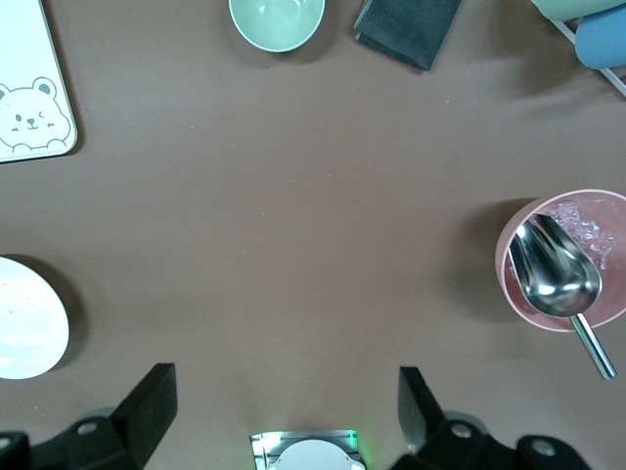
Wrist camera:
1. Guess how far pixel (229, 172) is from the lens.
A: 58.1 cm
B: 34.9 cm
A
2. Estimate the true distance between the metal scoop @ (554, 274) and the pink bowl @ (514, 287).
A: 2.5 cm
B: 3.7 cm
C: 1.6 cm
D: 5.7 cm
D
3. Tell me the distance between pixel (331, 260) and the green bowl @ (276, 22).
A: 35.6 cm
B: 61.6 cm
A
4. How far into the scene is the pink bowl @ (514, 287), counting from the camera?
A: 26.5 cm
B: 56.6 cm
B
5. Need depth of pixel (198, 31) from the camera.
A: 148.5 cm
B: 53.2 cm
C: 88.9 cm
B
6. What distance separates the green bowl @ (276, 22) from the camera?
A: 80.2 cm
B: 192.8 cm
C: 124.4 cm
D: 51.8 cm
D
